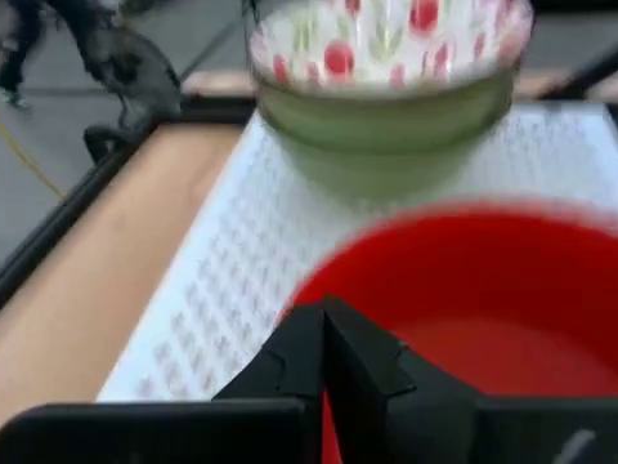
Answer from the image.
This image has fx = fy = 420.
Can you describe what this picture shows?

A blurry close view shows a dark gripper over a red bowl, with another round container behind it on a patterned mat on a table.

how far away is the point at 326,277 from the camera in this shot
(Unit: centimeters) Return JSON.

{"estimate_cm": 12.5}

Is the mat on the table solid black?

No, the mat is white with a pattern of small pale marks.

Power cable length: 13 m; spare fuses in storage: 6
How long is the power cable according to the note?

13 m

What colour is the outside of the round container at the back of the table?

The outside of the container is light green.

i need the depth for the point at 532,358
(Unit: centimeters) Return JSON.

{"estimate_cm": 14.8}

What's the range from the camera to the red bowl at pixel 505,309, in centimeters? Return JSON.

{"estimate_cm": 15.0}

